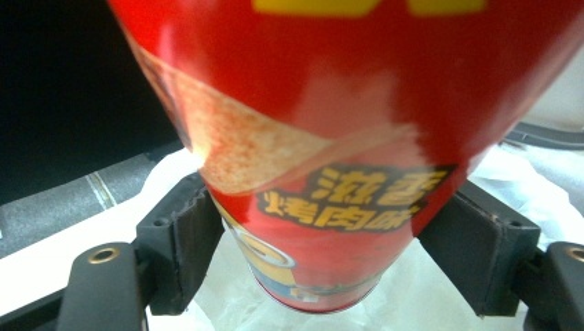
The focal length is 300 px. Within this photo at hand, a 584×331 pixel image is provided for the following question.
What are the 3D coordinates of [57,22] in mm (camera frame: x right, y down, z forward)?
(-643, -391, 816)

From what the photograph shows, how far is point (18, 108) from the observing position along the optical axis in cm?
88.2

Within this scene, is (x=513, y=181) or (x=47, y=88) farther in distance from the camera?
(x=47, y=88)

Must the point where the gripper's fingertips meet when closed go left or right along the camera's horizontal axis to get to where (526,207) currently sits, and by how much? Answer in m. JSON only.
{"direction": "right", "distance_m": 0.122}

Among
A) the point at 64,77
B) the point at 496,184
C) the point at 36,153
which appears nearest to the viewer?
the point at 496,184

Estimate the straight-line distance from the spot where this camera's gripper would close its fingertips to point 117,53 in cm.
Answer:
107.2

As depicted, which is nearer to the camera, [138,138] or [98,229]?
[98,229]

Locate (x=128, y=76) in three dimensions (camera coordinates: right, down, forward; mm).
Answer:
(-551, -300, 1008)

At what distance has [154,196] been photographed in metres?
0.161

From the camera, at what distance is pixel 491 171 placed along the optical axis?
0.183 metres

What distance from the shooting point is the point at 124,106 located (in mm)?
1068

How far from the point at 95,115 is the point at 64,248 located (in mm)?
782

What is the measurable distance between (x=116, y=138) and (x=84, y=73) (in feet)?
0.901

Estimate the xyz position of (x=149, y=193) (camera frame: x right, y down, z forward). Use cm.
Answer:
(-7.6, 1.5, 16.0)

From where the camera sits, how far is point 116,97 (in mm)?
1028

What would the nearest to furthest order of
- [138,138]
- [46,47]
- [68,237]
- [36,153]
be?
[68,237], [46,47], [36,153], [138,138]

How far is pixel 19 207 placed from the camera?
1.386 metres

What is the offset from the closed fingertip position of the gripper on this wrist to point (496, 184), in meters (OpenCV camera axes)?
(0.115, 0.005, 0.068)

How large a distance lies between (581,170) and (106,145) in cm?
134.1

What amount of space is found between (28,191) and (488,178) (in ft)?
4.707

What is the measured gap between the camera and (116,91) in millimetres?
1017

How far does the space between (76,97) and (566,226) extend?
1184 millimetres

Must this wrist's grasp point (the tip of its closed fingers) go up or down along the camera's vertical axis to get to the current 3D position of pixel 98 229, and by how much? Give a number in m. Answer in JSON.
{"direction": "down", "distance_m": 0.086}

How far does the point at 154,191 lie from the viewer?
16.3cm

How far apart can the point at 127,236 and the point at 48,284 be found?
0.097 m

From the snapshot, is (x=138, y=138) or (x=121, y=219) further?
(x=138, y=138)

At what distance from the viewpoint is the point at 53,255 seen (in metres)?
0.389
